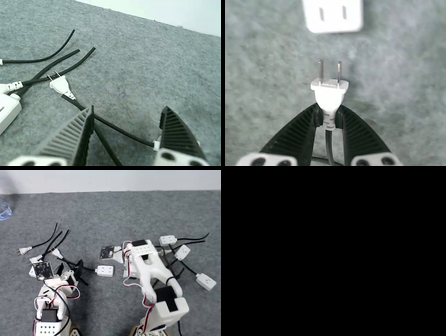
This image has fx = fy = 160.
Which lies at the greater depth: the white rectangular outlet socket at (333,15) or the white two-prong plug at (329,91)?
Answer: the white two-prong plug
Calculate the distance from the white rectangular outlet socket at (333,15) to the white two-prong plug at (329,91). A rough figure will do.
Answer: 2 inches
depth from camera for point (375,159)
A rough figure will do.
Answer: 3 inches
what depth is point (438,79) at
A rough figure will do.
Answer: 5 inches
